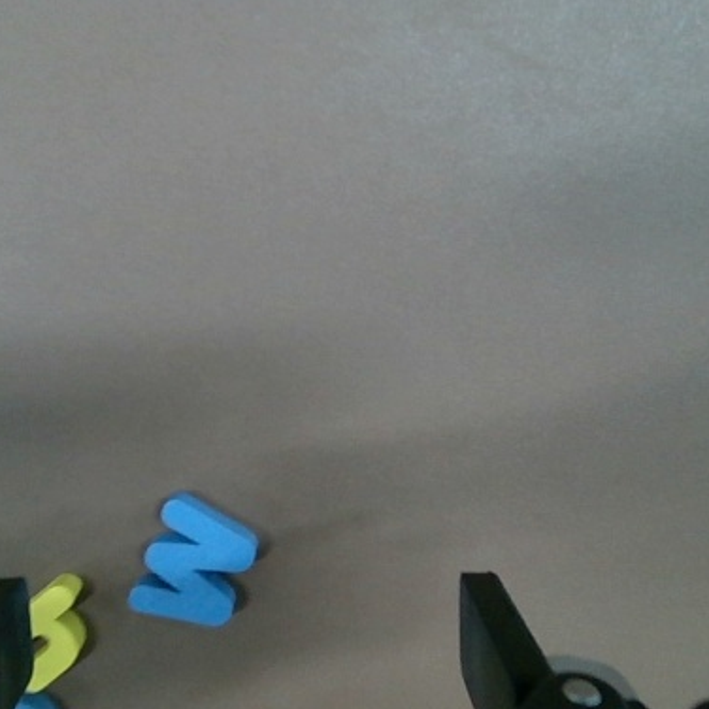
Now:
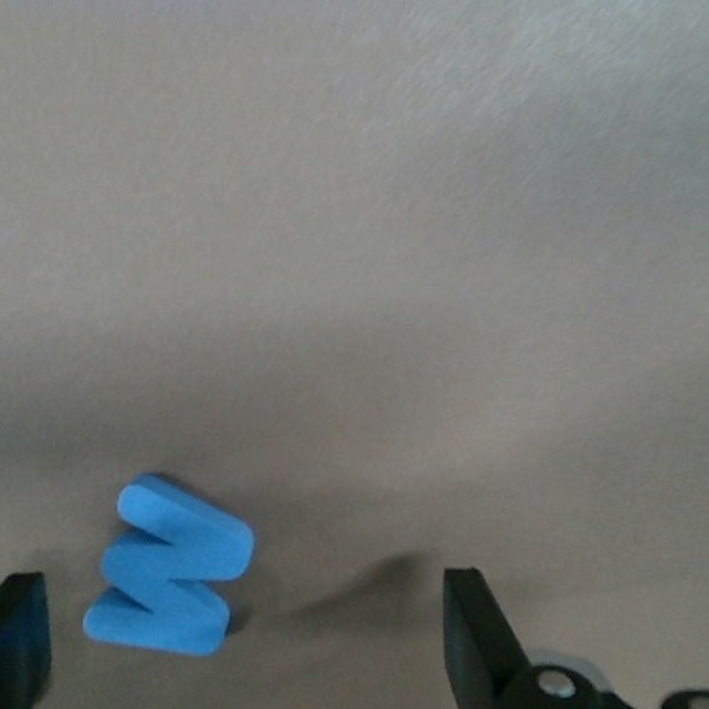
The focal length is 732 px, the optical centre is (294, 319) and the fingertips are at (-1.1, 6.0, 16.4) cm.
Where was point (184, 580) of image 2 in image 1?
[205, 571]
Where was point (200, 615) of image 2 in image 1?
[215, 597]
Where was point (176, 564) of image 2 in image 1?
[200, 559]
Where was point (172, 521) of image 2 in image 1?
[199, 527]
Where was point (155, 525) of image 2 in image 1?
[186, 529]
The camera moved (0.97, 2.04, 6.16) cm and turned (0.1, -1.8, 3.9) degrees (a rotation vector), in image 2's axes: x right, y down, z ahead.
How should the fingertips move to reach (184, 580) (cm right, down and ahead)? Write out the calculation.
In image 1: (205, 571)
Lens distortion: small
Corrected for the turn = (205, 571) rotated by (-0.1, 1.8, -3.9) degrees = (246, 576)
Disparity in x = 246 − 184 = 62 px
Pixels from centre = 246 − 294 = -48 px
Depth = (focal length × move right − pixels from centre × move ahead) ÷ disparity = (732 × 0.97 − (-48) × 6.16) ÷ 62 = (710.04 − (-295.68)) ÷ 62 = 1005.72 ÷ 62 = 16.2 cm
Right of the camera = (x − centre x) × depth ÷ focal length = (184 − 294) × 16.2 ÷ 732 = -2.4 cm
Down from the camera = (y − centre y) × depth ÷ focal length = (580 − 319) × 16.2 ÷ 732 = 5.8 cm
From the fingertips = (right, down, depth) − fingertips = (-2.4, 5.8, 16.2) − (-1.1, 6.0, 16.4) = (-1.3, -0.2, -0.2) cm
Between the fingers? yes
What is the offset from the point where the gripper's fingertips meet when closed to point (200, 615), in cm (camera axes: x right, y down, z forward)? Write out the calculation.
In image 1: (215, 597)
Lens distortion: small
Corrected for the turn = (215, 597) rotated by (-0.1, 1.8, -3.9) degrees = (257, 602)
Disparity in x = 257 − 200 = 57 px
Pixels from centre = 257 − 294 = -37 px
Depth = (focal length × move right − pixels from centre × move ahead) ÷ disparity = (732 × 0.97 − (-37) × 6.16) ÷ 57 = (710.04 − (-227.92)) ÷ 57 = 937.96 ÷ 57 = 16.5 cm
Right of the camera = (x − centre x) × depth ÷ focal length = (200 − 294) × 16.5 ÷ 732 = -2.1 cm
Down from the camera = (y − centre y) × depth ÷ focal length = (615 − 319) × 16.5 ÷ 732 = 6.7 cm
From the fingertips = (right, down, depth) − fingertips = (-2.1, 6.7, 16.5) − (-1.1, 6.0, 16.4) = (-1.0, 0.7, 0.1) cm
Between the fingers? yes
